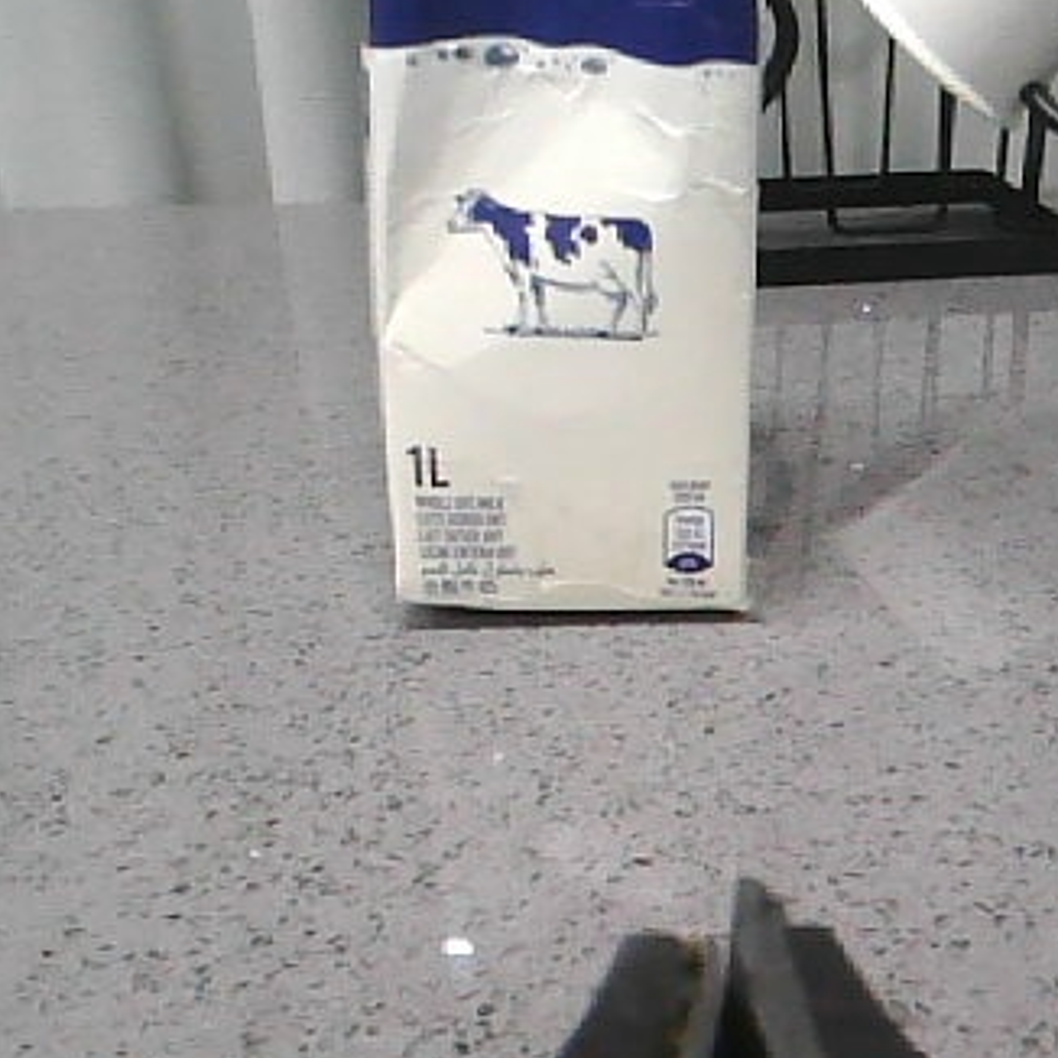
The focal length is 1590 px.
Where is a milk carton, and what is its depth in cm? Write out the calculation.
Location: (559, 105)
Edge pixels: (374, 285), (751, 285)
Span in the image = 751 - 374 = 377 px
Actual span: about 7.1 cm
Distance = focal length * actual span / span in the image = 1590 * 7.1 / 377 = 29.9 cm
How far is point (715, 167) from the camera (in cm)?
29.1
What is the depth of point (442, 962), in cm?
23.4
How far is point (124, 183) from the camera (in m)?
0.715
